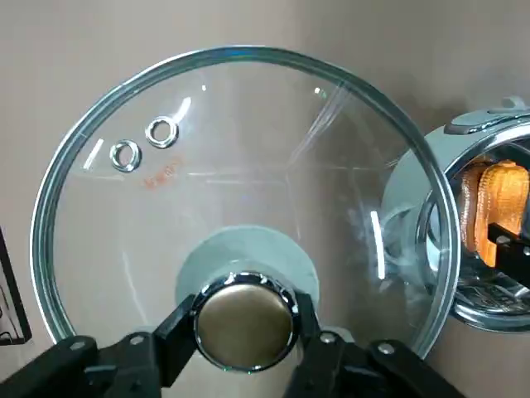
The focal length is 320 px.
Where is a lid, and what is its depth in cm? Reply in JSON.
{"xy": [284, 195], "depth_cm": 42.3}
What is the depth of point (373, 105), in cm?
18.2
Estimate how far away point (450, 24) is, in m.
0.411
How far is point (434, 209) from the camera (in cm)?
20.6
